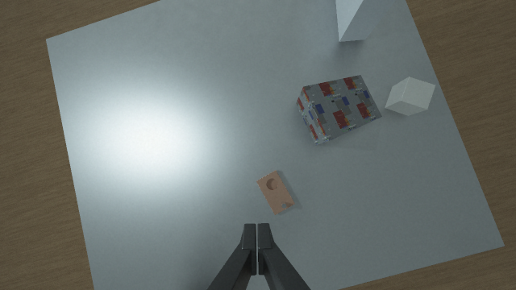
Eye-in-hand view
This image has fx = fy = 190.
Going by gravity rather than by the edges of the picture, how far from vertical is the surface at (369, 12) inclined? 0°
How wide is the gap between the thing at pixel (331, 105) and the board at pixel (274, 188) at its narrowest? 91 mm
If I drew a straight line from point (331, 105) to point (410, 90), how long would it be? 141 mm
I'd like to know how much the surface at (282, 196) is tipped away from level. 1°
